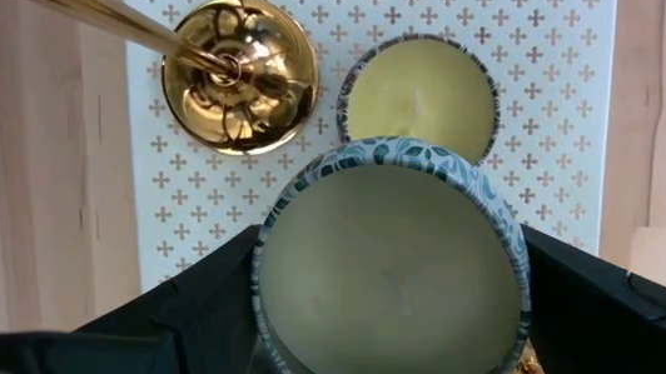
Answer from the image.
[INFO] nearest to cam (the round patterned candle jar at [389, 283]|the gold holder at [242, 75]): The round patterned candle jar.
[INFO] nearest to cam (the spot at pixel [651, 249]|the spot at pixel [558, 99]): The spot at pixel [558, 99].
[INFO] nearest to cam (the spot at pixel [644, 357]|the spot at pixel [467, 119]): The spot at pixel [644, 357].
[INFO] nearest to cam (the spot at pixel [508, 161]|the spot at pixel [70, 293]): The spot at pixel [508, 161].
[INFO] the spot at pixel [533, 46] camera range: 7 inches.
